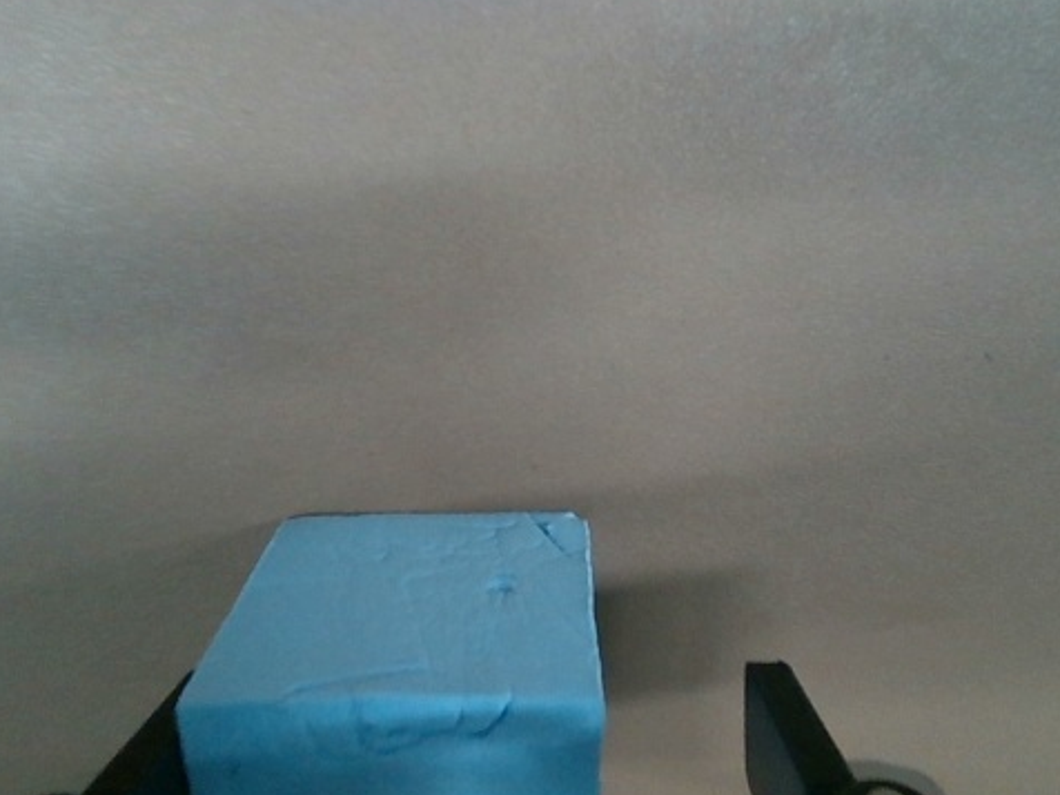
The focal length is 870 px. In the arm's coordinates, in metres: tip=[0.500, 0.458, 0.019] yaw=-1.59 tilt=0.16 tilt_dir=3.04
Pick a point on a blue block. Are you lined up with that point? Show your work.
Blue block: pixel (393, 702)
Spot straight below the gripper: (492, 680)
Gap right in the image ≈ -0.010 m
Gap up in the image ≈ 0.025 m (as if seen from straight overhead; perspective puts the point's pixel below the landing spot)
Image right, in the arm's axes = (cos(yaw), sin(yaw)) = (cos(-1.59), sin(-1.59)) = (-0.019, -1.000)
Image up, in the arm's axes = (-sin(yaw), cos(yaw)) = (1.000, -0.019)
Move = gap right × image right + gap up × image up = -0.010 × (-0.019, -1.000) + 0.025 × (1.000, -0.019) = (0.025, 0.010) m
Goal = tip + move = (0.500, 0.458) + (0.025, 0.010) = (0.525, 0.468) m
Length of the move = √(0.025² + 0.010²) = 0.027 m
Lined up (within 0.02 m)? 0.027 ≥ 0.02, so no
